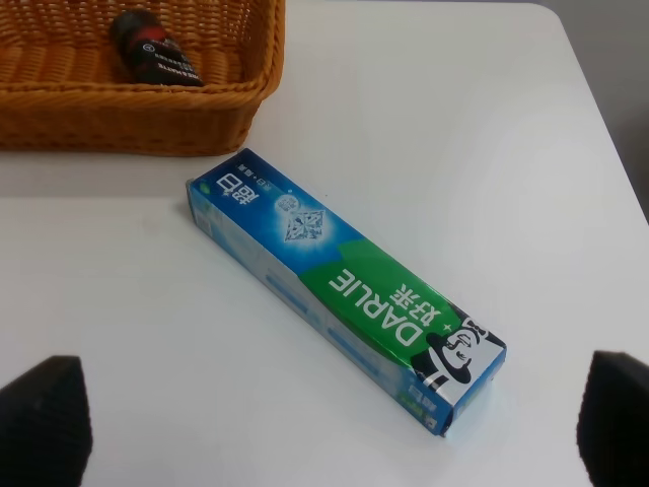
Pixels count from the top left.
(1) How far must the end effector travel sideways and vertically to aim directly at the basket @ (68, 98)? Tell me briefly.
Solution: Correction is 6.5 inches left and 0.1 inches up.
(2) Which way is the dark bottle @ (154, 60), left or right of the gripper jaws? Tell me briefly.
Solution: Left, judging by the image.
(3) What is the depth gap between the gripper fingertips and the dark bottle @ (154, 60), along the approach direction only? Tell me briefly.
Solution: Still 15.9 inches.
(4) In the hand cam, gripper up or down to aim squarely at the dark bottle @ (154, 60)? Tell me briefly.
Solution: Go up.
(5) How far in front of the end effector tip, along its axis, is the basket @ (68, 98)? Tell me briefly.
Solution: Around 12.9 inches to go.
